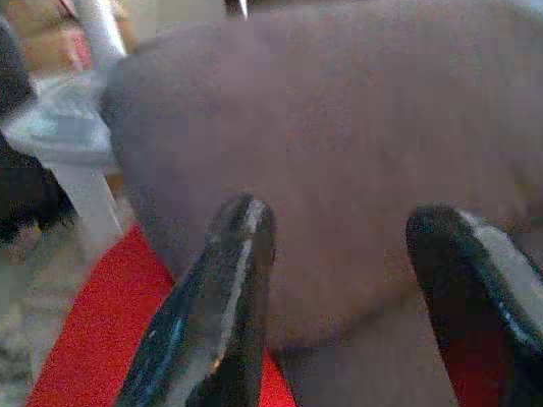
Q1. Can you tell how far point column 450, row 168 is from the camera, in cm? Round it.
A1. 29 cm

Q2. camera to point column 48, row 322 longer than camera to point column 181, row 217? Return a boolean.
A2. True

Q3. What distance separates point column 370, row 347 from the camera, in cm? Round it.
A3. 28 cm

